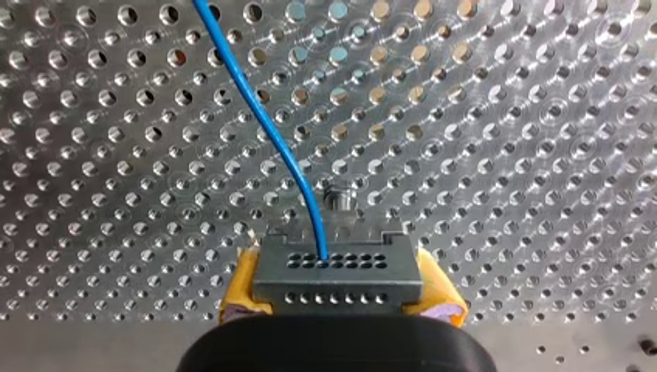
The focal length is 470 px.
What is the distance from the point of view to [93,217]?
281mm

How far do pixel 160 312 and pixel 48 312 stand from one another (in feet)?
0.25

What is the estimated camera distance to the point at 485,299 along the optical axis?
30.6cm

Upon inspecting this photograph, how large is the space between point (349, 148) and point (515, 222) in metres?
0.11

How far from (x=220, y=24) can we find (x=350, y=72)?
67 mm

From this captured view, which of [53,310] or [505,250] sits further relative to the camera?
[53,310]

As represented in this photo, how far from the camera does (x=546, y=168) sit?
0.26m

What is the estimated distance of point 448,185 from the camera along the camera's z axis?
0.27 meters

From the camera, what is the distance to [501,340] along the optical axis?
32.3 cm

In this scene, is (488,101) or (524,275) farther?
(524,275)

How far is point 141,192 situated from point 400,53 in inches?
6.48

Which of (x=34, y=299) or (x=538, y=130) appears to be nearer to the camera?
(x=538, y=130)

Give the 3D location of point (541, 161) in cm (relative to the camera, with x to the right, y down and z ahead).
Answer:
(11.6, -2.0, 25.7)

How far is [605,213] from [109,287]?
0.31 meters

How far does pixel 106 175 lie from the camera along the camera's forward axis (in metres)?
0.27

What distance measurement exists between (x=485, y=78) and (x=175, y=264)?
0.698ft

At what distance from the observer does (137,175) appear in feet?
0.87

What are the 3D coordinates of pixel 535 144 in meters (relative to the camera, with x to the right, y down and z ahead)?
(0.111, -0.029, 0.253)

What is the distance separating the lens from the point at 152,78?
0.24 meters

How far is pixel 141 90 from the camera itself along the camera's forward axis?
0.796 feet

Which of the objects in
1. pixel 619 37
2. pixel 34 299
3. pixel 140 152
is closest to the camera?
pixel 619 37

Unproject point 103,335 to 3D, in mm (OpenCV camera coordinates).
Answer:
(-159, 96, 328)

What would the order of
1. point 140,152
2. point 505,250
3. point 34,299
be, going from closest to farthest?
point 140,152
point 505,250
point 34,299
